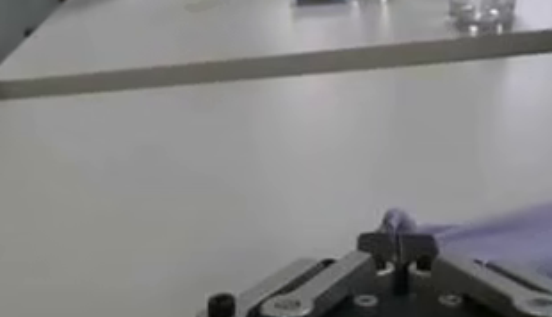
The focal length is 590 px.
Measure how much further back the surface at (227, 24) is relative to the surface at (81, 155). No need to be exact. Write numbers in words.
Twenty-two centimetres
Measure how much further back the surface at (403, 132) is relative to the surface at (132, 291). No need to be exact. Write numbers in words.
Ten centimetres
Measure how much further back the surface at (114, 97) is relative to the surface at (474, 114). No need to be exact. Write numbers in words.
Eight centimetres
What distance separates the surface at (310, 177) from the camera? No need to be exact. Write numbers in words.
Thirty-six centimetres
